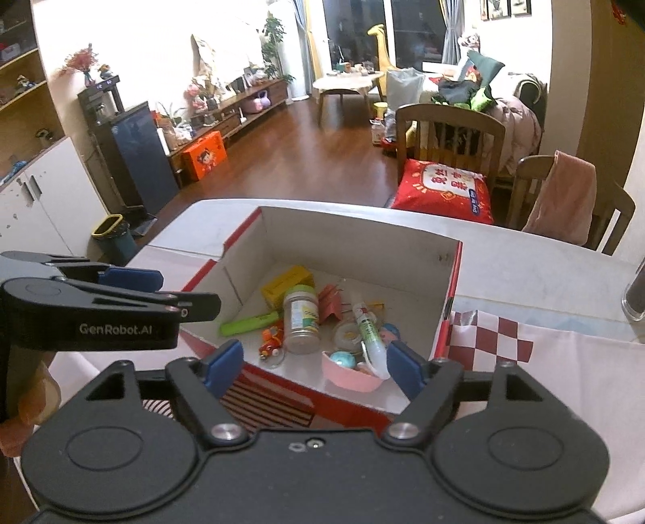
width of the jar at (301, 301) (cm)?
Something like 4.1 cm.
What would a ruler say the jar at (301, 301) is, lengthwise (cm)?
Approximately 8.8 cm.
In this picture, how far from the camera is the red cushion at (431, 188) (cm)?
Close to 93.5 cm.
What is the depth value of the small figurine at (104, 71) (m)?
I'd estimate 1.518 m.
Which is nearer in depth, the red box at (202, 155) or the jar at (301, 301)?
It looks like the jar is nearer.
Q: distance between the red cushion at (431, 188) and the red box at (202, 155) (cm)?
Looks like 227.9 cm.
